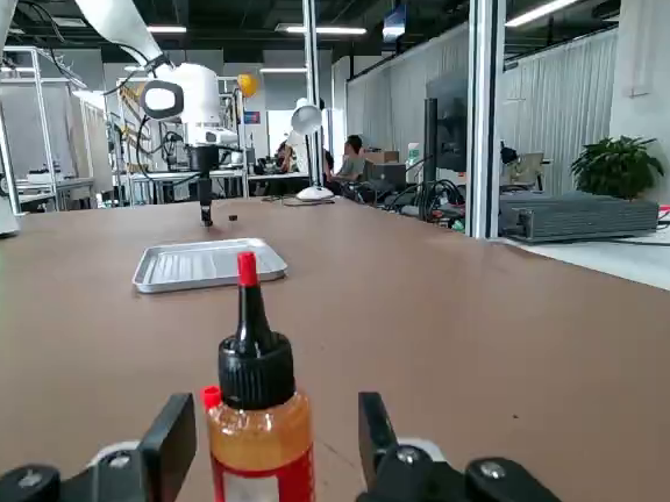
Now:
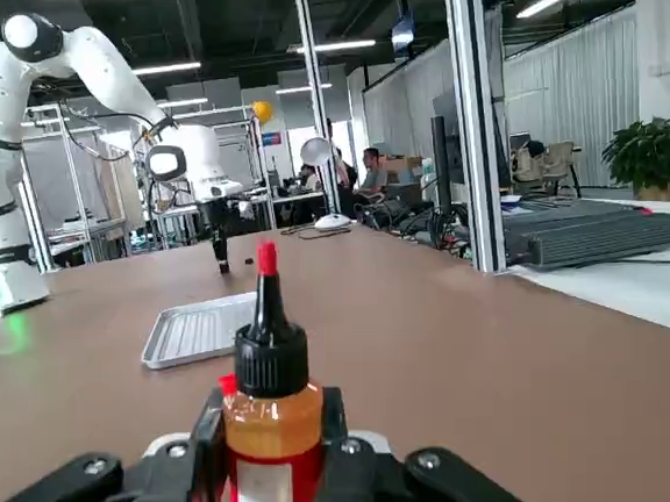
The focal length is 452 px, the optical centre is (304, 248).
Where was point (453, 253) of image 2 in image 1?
[441, 225]
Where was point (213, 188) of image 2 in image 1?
[208, 133]
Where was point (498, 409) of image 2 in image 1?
[510, 338]
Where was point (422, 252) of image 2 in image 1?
[412, 222]
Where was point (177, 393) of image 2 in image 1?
[175, 312]
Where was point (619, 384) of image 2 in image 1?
[623, 324]
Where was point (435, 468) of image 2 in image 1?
on the gripper
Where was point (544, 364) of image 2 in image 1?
[549, 307]
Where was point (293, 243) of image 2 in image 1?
[276, 209]
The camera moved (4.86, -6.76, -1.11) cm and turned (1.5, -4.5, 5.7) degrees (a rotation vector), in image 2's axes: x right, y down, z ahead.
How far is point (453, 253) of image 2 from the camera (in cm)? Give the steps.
Match in image 1: (441, 225)
Lens distortion: small
With the camera's turn undone = (441, 225) rotated by (-1.5, 4.5, -5.7) degrees = (478, 221)
Shift in y = 221 - 253 = -32 px
Pixels from centre = 221 - 248 = -27 px
Depth = (focal length * move down - pixels from centre * move ahead) / shift = (452 * (-6.76) - (-27) * (-1.11)) / (-32) = (-3055.52 - 29.97) / (-32) = -3085.49 / (-32) = 96.4 cm
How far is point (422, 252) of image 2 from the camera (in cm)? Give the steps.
Match in image 1: (412, 222)
Lens distortion: small
With the camera's turn undone = (412, 222) rotated by (-1.5, 4.5, -5.7) degrees = (447, 221)
Shift in y = 221 - 252 = -31 px
Pixels from centre = 221 - 248 = -27 px
Depth = (focal length * move down - pixels from centre * move ahead) / shift = (452 * (-6.76) - (-27) * (-1.11)) / (-31) = (-3055.52 - 29.97) / (-31) = -3085.49 / (-31) = 99.5 cm
